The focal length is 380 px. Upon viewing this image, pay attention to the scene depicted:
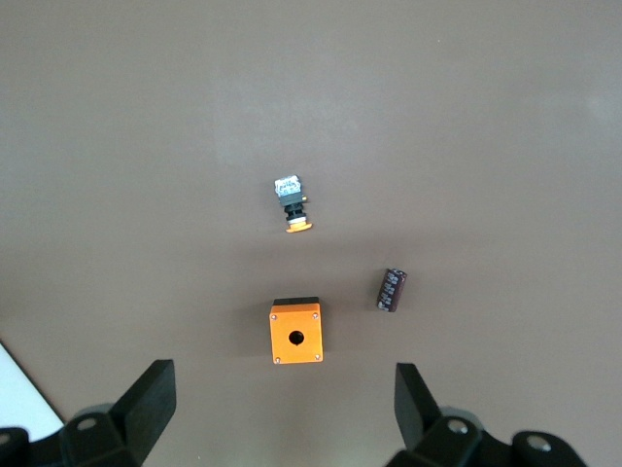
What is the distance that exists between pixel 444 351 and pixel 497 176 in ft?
0.94

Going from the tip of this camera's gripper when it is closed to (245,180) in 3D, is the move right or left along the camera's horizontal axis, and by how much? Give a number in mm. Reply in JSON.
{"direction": "left", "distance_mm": 90}

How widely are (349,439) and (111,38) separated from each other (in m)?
0.72

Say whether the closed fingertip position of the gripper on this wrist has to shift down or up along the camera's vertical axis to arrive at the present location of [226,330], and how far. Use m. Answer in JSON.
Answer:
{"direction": "down", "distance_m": 0.092}

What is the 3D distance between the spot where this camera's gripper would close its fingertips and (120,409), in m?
0.07

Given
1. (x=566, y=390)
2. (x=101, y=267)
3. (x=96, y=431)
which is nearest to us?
(x=96, y=431)

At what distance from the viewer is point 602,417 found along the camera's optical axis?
630 mm

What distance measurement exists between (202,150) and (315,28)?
23.5cm

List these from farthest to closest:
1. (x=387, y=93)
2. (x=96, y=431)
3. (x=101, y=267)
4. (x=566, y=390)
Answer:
(x=566, y=390) → (x=101, y=267) → (x=387, y=93) → (x=96, y=431)

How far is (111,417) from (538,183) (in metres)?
0.62

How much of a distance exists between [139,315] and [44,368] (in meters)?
0.19

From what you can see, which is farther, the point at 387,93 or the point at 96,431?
the point at 387,93

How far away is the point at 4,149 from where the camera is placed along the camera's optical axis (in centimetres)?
54.8

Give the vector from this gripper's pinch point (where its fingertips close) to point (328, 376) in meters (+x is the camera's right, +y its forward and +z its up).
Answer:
(0.035, 0.450, -0.171)

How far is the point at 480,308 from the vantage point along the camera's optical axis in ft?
1.96

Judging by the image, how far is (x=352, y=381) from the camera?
2.021 ft

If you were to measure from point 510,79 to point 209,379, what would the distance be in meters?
0.65

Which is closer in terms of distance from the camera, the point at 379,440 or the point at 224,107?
the point at 224,107

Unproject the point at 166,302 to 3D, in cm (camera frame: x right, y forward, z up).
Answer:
(-23.1, 59.0, -10.6)

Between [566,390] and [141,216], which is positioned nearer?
[141,216]

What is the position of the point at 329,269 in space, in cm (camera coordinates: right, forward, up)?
(2.6, 58.4, -5.3)

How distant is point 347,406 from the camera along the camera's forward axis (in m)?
0.62

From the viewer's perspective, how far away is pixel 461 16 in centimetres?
52.2

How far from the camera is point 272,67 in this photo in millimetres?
532

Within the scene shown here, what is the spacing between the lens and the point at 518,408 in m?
0.63

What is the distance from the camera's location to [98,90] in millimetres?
535

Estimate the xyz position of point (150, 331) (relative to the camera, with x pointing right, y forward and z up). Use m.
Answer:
(-0.261, 0.598, -0.154)
